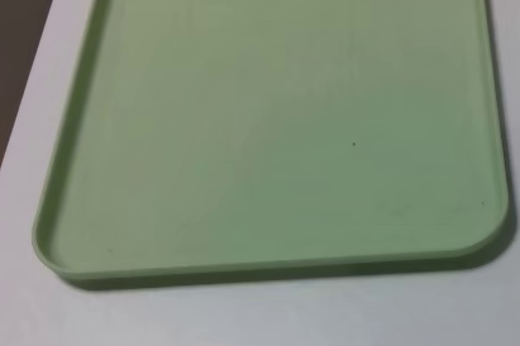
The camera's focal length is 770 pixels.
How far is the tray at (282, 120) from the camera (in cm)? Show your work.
Physical size ~ 25.4 cm
Edge pixels: (63, 123), (501, 123)
Size in the image = 501 - 63 = 438 px
Distance from the camera = focal length * physical size / size in the image = 770 * 25.4 / 438 = 44.7 cm
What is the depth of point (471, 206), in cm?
39.9
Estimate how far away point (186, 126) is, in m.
0.446
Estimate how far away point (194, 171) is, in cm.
42.8
